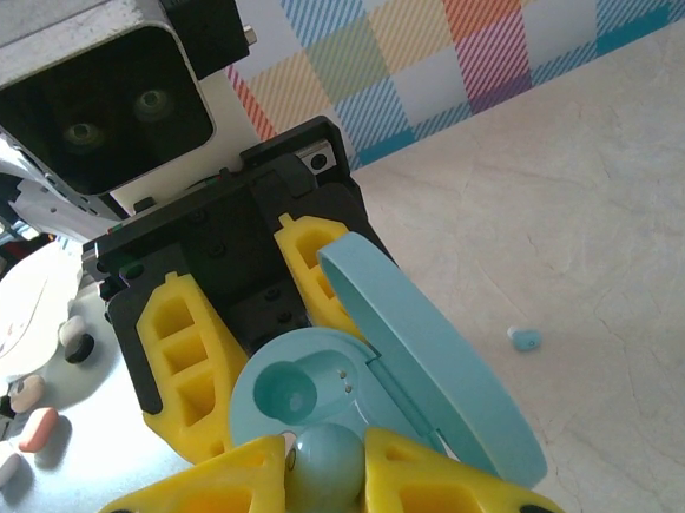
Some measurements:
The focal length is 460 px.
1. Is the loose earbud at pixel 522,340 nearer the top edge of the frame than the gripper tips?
yes
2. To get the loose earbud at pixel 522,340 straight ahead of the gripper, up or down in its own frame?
down
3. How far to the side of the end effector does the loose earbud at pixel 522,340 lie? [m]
right 0.174 m
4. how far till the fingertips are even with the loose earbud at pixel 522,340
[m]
0.268 m
